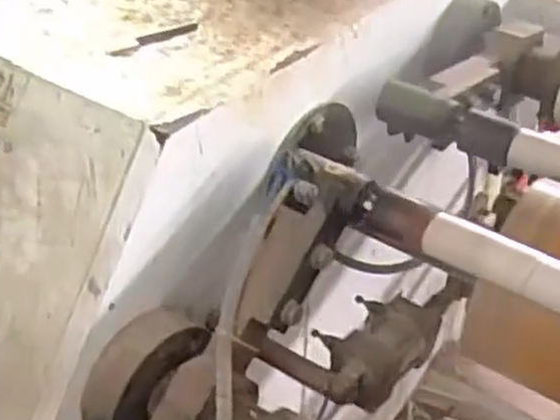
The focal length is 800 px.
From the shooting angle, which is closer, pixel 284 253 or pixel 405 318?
pixel 284 253

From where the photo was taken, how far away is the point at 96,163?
70.5 cm

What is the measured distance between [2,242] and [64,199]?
83 mm

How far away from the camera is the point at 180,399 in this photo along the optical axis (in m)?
0.692

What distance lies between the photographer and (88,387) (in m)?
0.715

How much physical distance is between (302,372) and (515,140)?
317 millimetres

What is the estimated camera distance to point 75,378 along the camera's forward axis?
0.701 meters

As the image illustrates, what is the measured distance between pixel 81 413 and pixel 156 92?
0.297 metres

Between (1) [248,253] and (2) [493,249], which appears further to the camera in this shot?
(1) [248,253]

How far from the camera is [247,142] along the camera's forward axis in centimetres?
77.0

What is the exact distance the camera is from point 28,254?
0.737m

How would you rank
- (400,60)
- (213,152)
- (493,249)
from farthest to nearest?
(400,60)
(213,152)
(493,249)

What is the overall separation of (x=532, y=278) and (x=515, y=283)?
15 millimetres

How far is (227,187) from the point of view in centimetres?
77.3

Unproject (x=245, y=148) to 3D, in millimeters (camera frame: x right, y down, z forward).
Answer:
(-33, -58, 771)

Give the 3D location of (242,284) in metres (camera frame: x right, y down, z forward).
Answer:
(-0.035, 0.069, 0.736)

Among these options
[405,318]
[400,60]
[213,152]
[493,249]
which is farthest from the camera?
[400,60]

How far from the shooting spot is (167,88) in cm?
73.6

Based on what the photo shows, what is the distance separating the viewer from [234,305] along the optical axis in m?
0.731

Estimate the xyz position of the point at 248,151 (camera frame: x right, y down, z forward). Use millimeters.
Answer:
(-30, -55, 778)

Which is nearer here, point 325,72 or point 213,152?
point 213,152

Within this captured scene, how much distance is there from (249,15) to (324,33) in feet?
0.275

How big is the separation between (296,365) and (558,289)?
0.858 ft
